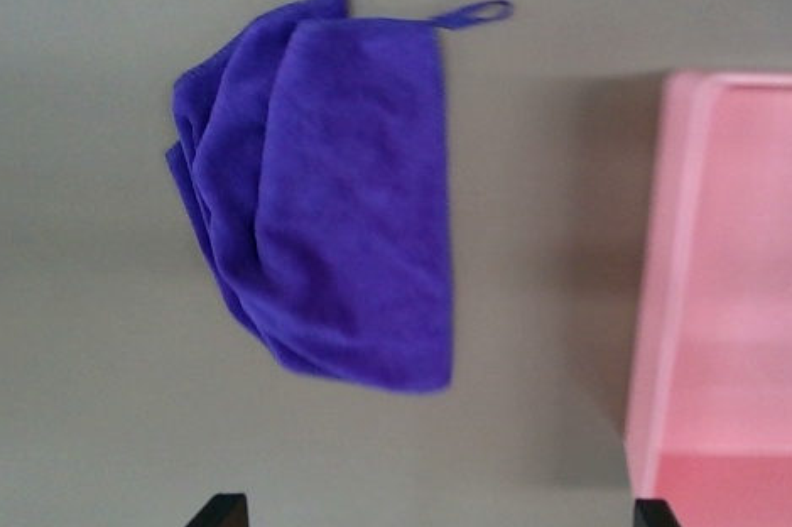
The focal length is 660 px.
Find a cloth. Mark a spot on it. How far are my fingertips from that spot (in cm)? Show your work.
Where the fingertips would meet: at (447, 511), depth: about 16.4 cm
Cloth: at (328, 203), depth: about 43.9 cm
Forward = object depth - fingertip depth = 43.9 - 16.4 = 27.5 cm
Right of the fingertips: about -9.8 cm
Down from the fingertips: about -10.6 cm
Total distance = sqrt(forward^2 + right^2 + down^2) = sqrt(27.5^2 + (-9.8)^2 + (-10.6)^2) = 31.1 cm
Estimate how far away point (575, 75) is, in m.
0.41
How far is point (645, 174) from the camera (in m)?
0.44
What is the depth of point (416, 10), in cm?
39.9
